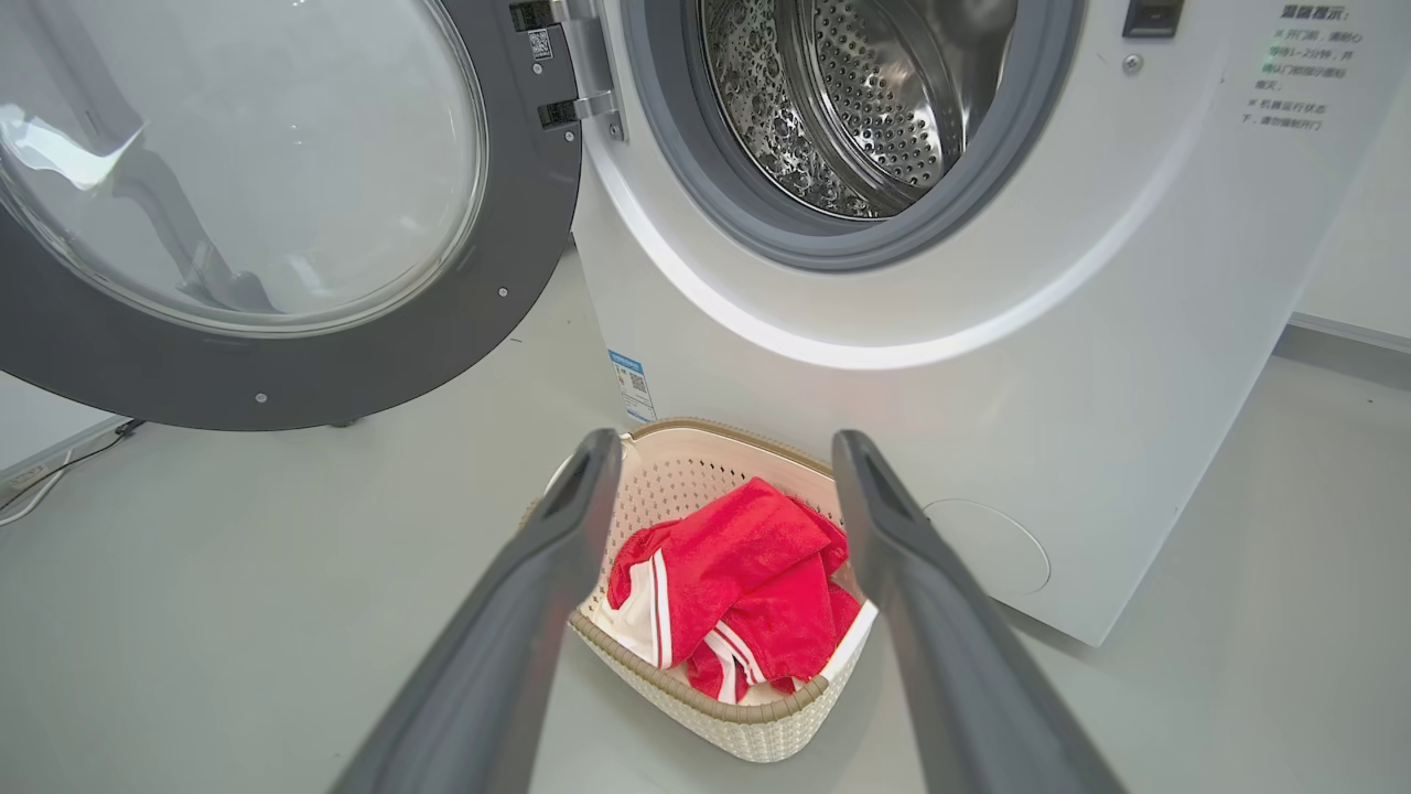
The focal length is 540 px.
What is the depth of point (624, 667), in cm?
41.1
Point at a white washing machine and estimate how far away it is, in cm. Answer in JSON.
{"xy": [1102, 365], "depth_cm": 31.6}
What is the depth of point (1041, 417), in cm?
35.9
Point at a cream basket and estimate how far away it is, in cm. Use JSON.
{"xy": [762, 721], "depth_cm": 34.3}
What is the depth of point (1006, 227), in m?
0.329
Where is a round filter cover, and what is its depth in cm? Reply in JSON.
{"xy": [991, 547], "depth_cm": 45.0}
